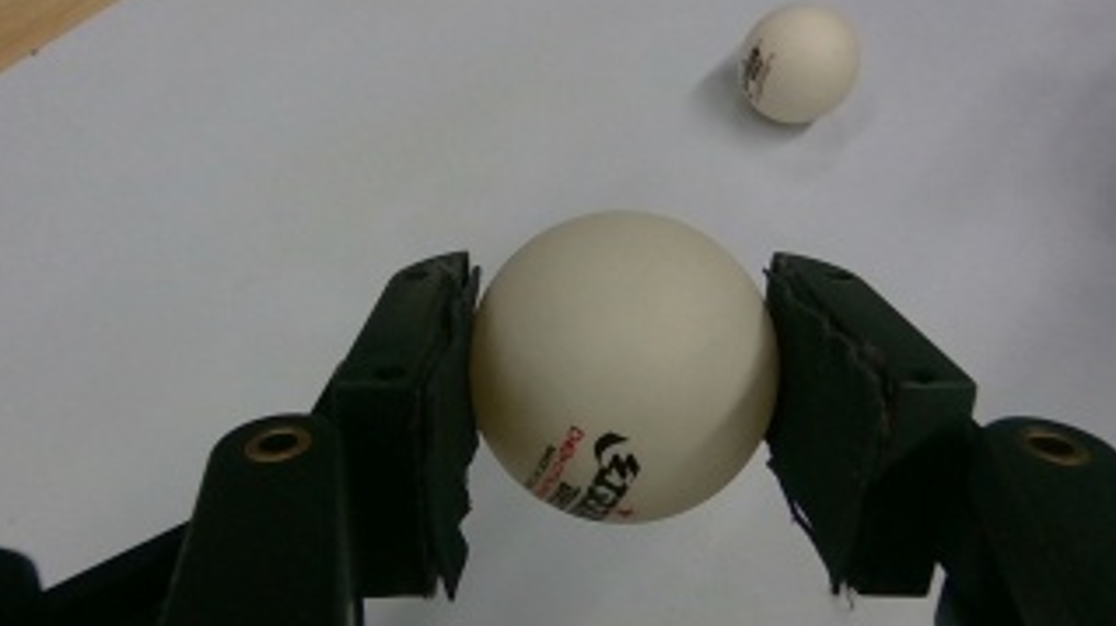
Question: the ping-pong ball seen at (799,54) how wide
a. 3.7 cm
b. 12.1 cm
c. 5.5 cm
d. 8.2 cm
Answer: a.

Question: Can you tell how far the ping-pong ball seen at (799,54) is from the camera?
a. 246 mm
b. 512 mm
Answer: a.

